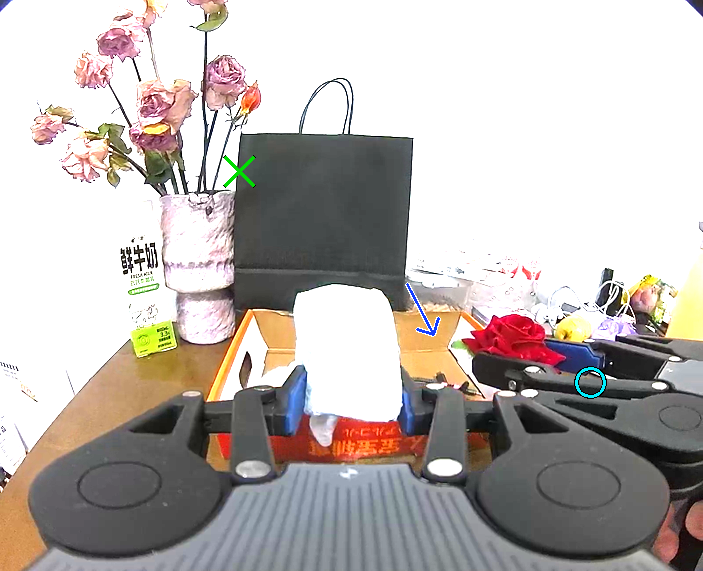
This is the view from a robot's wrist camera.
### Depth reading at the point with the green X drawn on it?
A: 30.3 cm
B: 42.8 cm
B: 42.8 cm

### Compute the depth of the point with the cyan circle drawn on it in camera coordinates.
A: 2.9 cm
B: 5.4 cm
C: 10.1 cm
C: 10.1 cm

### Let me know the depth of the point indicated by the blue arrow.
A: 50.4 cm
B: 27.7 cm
A: 50.4 cm

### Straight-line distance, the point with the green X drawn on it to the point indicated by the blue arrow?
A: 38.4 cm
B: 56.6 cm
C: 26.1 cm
A: 38.4 cm

